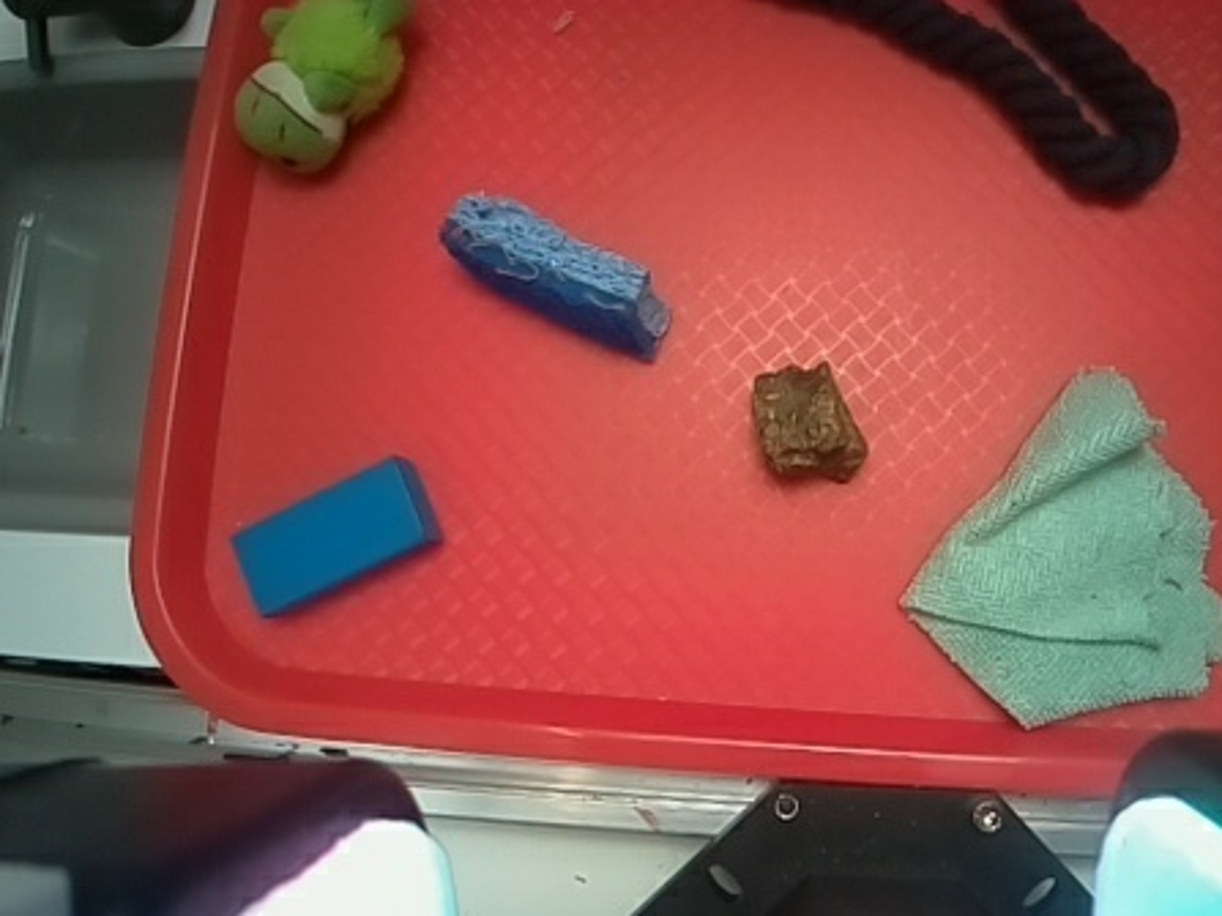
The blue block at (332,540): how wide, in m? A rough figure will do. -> 0.04 m
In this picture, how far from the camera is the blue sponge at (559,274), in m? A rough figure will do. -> 0.31 m
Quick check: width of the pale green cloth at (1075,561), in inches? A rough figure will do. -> 4 in
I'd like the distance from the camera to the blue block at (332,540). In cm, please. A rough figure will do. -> 32 cm
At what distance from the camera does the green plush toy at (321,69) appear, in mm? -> 323 mm
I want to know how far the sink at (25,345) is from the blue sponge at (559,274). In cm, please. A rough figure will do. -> 23 cm
